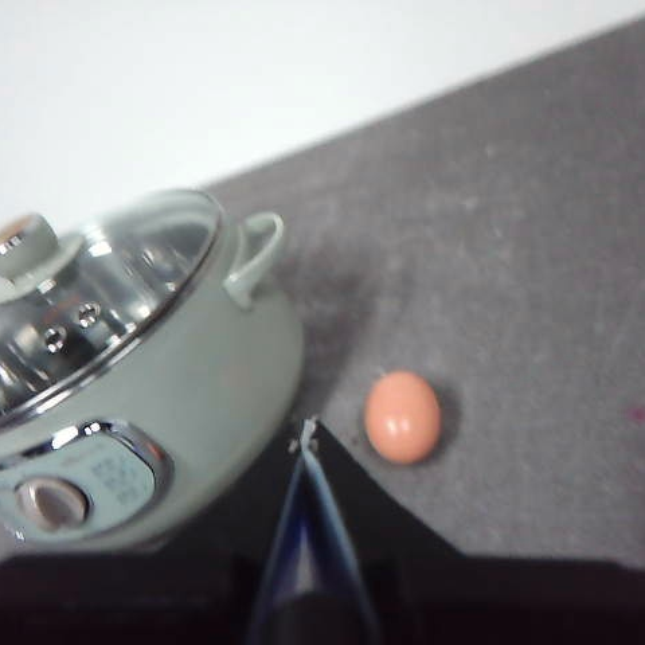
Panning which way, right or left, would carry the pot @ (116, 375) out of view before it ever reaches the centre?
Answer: Right
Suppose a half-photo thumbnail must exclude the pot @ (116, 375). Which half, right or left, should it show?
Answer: Right
